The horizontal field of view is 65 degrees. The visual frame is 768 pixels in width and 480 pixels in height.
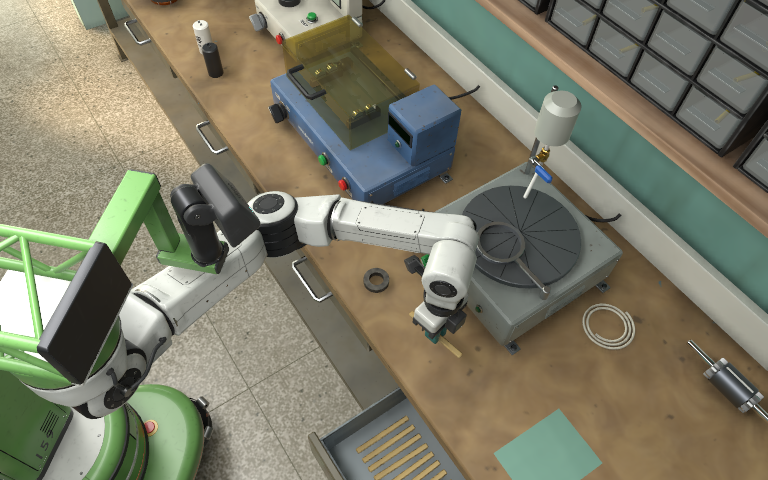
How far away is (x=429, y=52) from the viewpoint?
1722mm

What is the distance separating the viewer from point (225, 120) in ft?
5.164

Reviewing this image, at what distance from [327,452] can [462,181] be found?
2.307 ft

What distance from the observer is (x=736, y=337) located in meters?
1.244

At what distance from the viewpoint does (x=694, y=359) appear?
4.032 ft

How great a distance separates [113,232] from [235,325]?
1.469m

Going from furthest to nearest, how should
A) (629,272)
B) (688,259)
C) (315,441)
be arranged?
1. (629,272)
2. (688,259)
3. (315,441)

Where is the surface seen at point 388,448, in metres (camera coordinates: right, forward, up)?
(0.009, 1.261, -0.434)

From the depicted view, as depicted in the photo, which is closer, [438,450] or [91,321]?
[91,321]

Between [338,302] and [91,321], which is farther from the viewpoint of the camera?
[338,302]

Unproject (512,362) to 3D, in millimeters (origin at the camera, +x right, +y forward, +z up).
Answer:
(258, 1215, -246)

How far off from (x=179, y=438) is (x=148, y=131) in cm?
152.5

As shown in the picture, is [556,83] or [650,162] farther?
[556,83]

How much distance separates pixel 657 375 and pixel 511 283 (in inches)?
13.88

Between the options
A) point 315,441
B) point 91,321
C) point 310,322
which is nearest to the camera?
point 91,321

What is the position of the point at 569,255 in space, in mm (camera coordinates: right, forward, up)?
(372, 1214, -31)

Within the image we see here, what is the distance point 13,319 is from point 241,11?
134.4cm

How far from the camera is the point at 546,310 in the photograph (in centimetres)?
120.0

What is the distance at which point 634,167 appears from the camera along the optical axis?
1.304 metres

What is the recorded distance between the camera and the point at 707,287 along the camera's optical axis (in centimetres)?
124.7

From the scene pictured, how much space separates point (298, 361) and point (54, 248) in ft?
3.538

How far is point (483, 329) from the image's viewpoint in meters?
1.255

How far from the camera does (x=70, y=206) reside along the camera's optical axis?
245.7cm
